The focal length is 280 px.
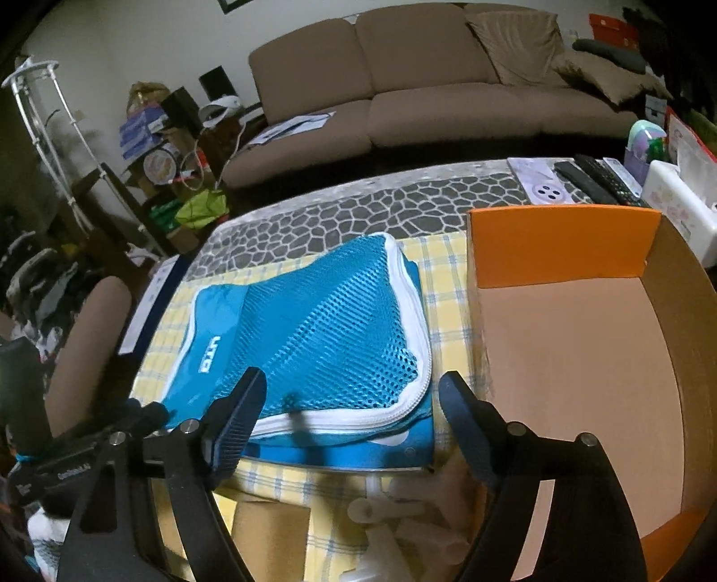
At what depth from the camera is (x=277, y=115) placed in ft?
3.952

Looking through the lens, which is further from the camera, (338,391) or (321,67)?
(321,67)

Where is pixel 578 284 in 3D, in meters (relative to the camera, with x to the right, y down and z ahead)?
(0.237, -0.015, 0.218)

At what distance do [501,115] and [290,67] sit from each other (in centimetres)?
106.8

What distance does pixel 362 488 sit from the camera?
0.577 ft

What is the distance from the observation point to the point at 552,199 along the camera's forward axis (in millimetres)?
299

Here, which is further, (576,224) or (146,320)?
(146,320)

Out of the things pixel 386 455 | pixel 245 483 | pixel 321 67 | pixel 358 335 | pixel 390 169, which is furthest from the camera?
pixel 321 67

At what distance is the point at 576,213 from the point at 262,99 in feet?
5.128

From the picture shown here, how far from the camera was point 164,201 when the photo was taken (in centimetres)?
130.9

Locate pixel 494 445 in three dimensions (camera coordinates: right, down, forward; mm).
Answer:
(41, 42, 64)

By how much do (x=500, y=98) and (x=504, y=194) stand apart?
751 millimetres

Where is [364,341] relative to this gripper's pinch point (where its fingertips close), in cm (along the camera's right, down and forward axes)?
(0.6, -1.1, 3.4)

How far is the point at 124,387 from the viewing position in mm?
538

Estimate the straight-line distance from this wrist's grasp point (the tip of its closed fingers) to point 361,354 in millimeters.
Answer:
29

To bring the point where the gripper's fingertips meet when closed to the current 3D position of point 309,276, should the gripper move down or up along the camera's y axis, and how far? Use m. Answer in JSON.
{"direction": "up", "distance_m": 0.055}

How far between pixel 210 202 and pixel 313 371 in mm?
1224

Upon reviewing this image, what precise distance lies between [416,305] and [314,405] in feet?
0.284

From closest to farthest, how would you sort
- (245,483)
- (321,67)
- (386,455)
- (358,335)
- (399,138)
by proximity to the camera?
(386,455) < (358,335) < (245,483) < (399,138) < (321,67)

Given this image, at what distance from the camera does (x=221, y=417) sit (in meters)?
0.076

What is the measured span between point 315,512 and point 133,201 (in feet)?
4.492

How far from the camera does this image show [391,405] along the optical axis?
0.132 meters

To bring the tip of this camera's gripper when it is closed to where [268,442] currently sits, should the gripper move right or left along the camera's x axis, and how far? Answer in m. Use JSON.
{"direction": "left", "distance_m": 0.053}

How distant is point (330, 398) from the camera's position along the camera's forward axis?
0.144 metres

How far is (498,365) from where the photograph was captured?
0.204m

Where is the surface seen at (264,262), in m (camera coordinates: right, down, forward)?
(-0.133, -0.055, 0.405)

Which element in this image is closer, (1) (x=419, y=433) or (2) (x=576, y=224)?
(1) (x=419, y=433)
